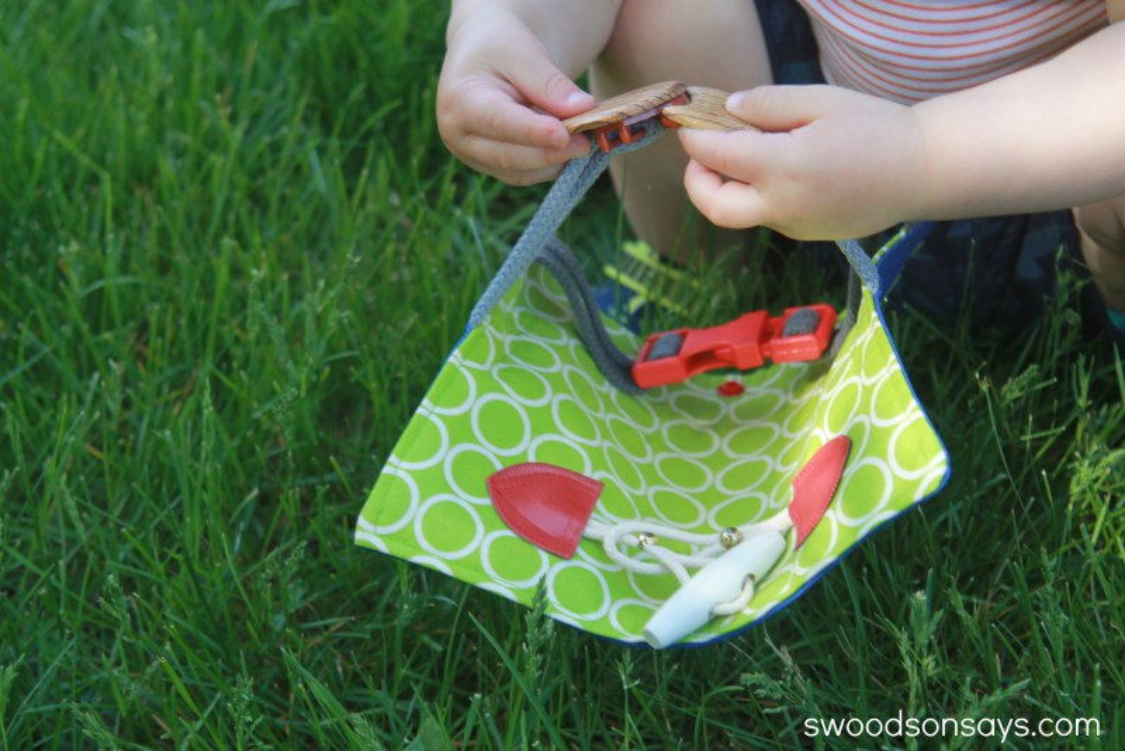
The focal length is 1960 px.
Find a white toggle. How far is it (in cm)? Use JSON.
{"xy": [713, 588], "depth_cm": 57.0}
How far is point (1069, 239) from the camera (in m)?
0.677
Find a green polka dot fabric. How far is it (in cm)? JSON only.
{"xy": [643, 461], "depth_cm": 64.1}
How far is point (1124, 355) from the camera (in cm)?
68.1
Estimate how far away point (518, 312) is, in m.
0.638
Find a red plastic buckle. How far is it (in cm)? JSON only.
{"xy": [734, 346], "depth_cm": 63.8}
